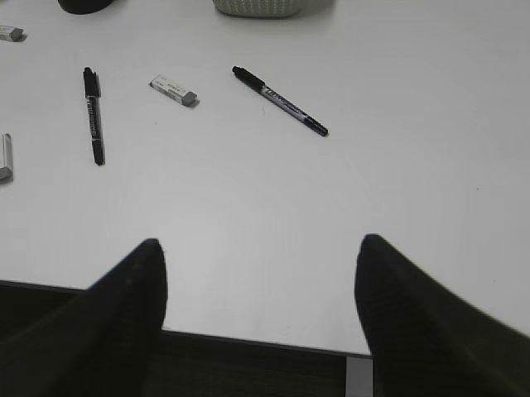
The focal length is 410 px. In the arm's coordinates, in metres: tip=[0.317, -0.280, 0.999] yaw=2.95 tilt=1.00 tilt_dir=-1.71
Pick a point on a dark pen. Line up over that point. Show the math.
Dark pen: at (93, 93)
Spot straight below the gripper: (280, 376)
Offset right in the image ~ -0.198 m
Offset up in the image ~ 0.293 m
Image right, in the arm's axes = (cos(yaw), sin(yaw)) = (cos(2.95), sin(2.95)) = (-0.982, 0.190)
Image up, in the arm's axes = (-sin(yaw), cos(yaw)) = (-0.190, -0.982)
Move = offset right * image right + offset up * image up = -0.198 * (-0.982, 0.190) + 0.293 * (-0.190, -0.982) = (0.139, -0.325) m
Target = tip + move = (0.317, -0.280) + (0.139, -0.325) = (0.456, -0.605) m
Length of the move = sqrt(0.139**2 + (-0.325)**2) = 0.353 m
Lined up before the move (within 0.02 m)? 0.353 >= 0.02, so no
